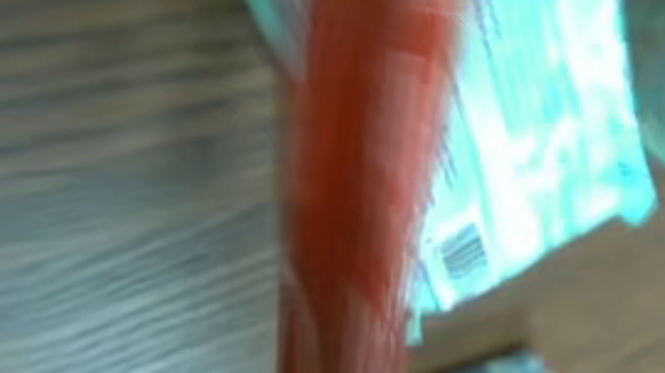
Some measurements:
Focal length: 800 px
Pixel (x=132, y=327) closer than 10 cm to the lens?

no

For this image, determine the depth of pixel (x=634, y=30). Give it in cm. Just the number.

18.0

What's the range from the camera to pixel (x=468, y=216) (cm)? Just the number.

18.5

So how far away from us is pixel (x=137, y=228) in this picture (cm)? Just the number.

18.7

